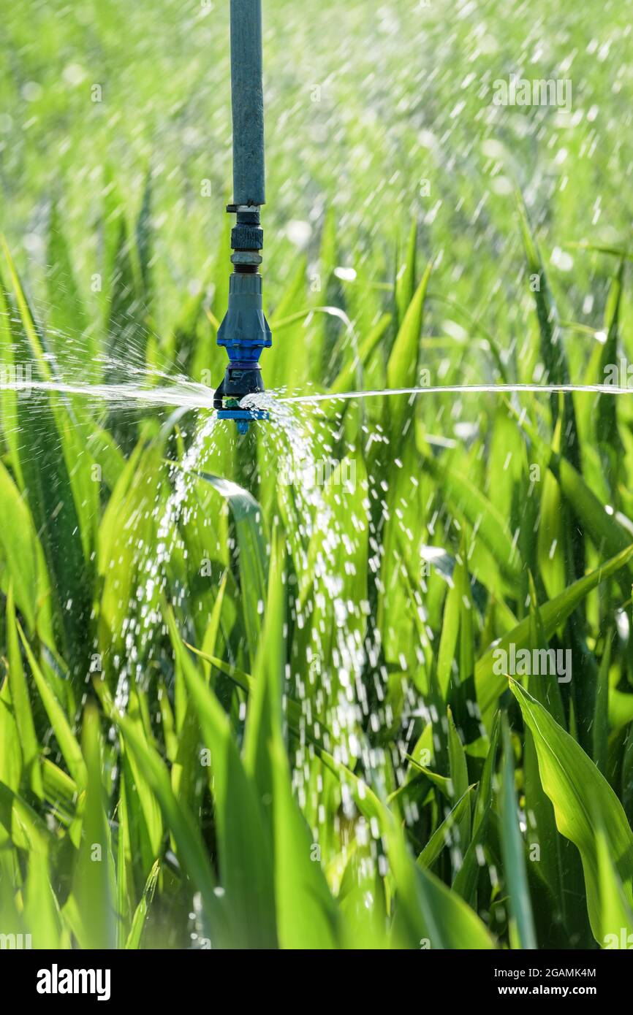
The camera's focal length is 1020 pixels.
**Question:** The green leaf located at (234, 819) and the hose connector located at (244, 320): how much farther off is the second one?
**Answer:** 0.16 metres farther.

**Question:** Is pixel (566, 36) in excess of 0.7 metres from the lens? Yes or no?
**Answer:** Yes.

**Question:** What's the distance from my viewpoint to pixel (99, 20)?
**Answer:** Looks like 1.40 metres.

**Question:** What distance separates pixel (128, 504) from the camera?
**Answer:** 1.18 metres or so.

